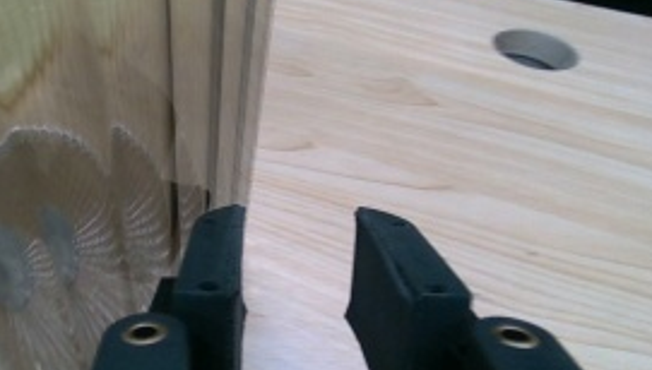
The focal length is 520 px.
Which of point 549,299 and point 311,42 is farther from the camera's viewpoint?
point 311,42

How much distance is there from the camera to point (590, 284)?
0.21m

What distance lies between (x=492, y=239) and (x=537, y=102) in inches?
4.45

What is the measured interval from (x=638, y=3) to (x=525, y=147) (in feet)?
6.10

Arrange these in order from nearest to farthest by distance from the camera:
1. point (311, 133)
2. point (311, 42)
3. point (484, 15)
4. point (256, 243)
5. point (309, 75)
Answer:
point (256, 243), point (311, 133), point (309, 75), point (311, 42), point (484, 15)

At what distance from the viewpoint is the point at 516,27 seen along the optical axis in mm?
362

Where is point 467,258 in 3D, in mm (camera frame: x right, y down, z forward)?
(53, 28, 208)

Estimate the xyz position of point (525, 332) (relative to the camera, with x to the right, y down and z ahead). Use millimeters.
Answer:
(26, 20, 72)

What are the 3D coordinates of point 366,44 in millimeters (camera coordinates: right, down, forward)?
(23, -84, 325)

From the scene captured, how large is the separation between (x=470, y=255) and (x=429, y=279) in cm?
13.7

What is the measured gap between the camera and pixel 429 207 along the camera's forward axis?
226mm

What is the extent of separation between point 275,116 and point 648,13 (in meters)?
1.93

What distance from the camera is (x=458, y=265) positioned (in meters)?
0.20

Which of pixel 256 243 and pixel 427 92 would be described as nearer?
pixel 256 243

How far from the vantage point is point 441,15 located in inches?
14.38

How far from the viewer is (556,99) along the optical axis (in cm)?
30.2

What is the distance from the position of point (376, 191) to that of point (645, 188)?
0.12 meters

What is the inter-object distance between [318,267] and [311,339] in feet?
0.10

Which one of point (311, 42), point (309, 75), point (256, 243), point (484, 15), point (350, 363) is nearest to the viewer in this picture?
point (350, 363)

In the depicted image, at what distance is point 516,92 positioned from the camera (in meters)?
0.30

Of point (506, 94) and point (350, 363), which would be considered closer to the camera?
point (350, 363)

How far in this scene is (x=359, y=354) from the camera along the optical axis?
0.559ft

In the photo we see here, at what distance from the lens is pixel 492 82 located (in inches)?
12.12
